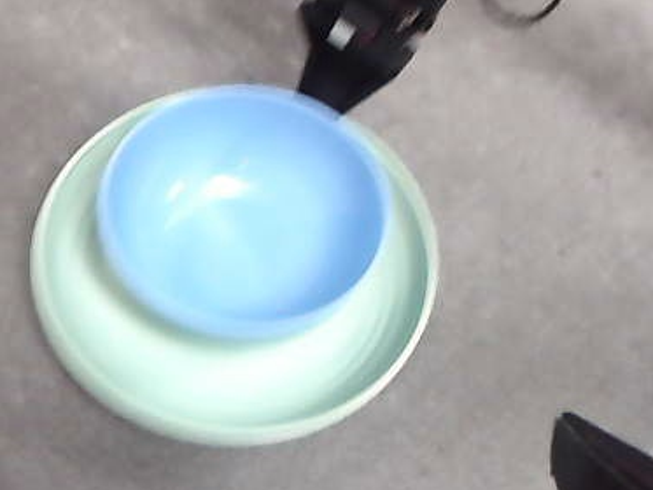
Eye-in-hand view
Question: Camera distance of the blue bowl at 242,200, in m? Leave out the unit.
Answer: 0.463

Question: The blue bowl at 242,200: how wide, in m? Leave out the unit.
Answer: 0.140

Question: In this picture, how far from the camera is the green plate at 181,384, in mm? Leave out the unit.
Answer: 382

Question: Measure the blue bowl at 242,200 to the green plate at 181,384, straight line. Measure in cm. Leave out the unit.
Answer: 12.7

